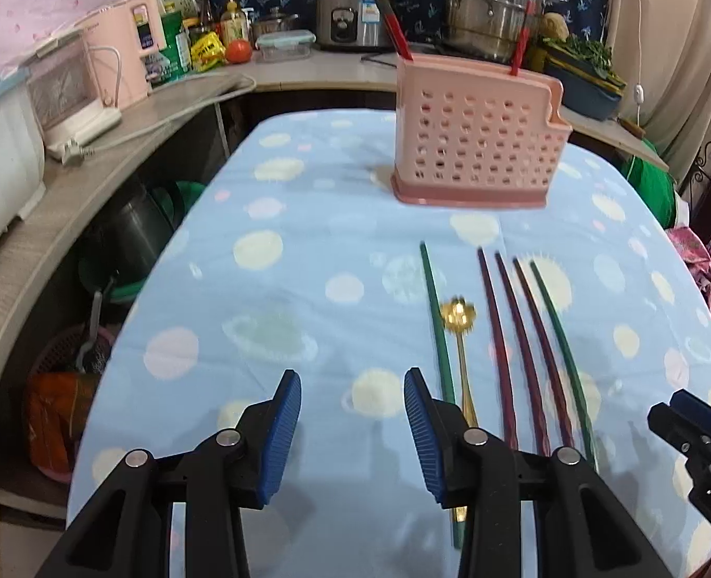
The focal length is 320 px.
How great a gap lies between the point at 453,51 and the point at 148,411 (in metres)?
0.937

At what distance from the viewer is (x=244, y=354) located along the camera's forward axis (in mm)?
212

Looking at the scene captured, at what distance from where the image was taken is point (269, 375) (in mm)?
203

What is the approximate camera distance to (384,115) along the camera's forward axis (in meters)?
0.482

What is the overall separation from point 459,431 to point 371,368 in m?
0.132

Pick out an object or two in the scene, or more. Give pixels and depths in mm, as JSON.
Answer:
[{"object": "pink holder", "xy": [481, 137], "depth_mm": 257}, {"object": "gold spoon", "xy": [460, 319], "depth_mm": 224}]

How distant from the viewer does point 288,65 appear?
24.30 inches

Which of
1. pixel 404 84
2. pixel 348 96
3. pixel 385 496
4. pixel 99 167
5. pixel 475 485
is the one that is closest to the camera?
pixel 475 485

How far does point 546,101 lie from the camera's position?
220 millimetres

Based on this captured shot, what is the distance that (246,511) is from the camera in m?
0.146

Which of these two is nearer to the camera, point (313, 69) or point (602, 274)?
point (602, 274)

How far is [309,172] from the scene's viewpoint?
361 millimetres

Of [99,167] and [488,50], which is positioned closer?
[99,167]

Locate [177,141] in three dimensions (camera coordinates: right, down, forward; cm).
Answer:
(-38.7, -32.2, 56.6)

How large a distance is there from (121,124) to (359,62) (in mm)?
543

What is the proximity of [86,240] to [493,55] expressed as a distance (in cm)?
99.4

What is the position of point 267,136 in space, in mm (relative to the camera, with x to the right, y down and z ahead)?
(-133, -232, 435)

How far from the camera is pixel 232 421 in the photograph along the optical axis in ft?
0.597
